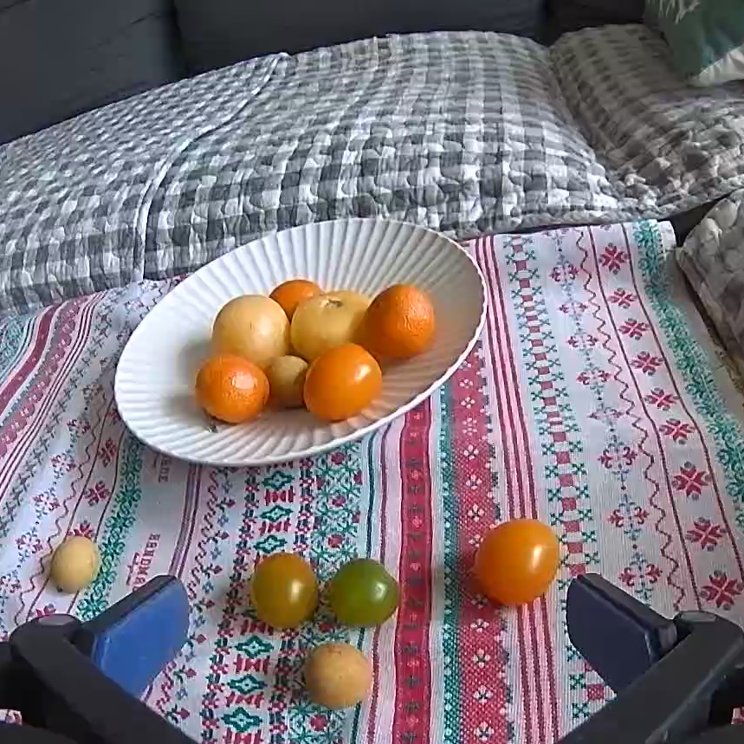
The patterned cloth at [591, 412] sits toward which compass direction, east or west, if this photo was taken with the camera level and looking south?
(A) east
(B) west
(B)
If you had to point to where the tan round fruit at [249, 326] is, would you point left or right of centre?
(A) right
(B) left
(B)
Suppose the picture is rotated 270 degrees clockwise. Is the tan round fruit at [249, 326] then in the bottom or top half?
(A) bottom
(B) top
(A)
